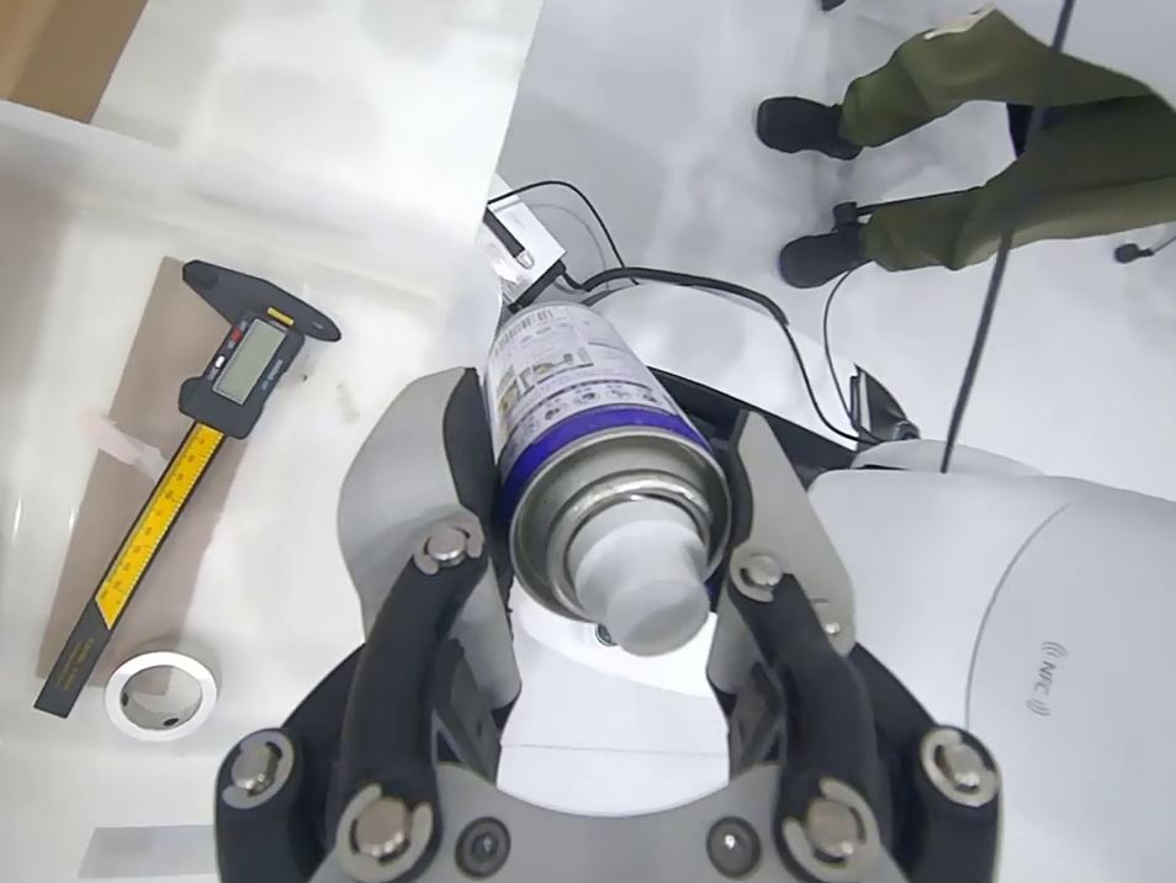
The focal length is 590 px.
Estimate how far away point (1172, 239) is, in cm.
188.5
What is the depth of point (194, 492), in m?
0.285
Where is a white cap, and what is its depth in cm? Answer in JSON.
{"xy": [635, 562], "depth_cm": 10.0}
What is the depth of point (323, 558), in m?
0.320
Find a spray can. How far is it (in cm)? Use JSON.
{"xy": [613, 486], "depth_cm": 10.7}
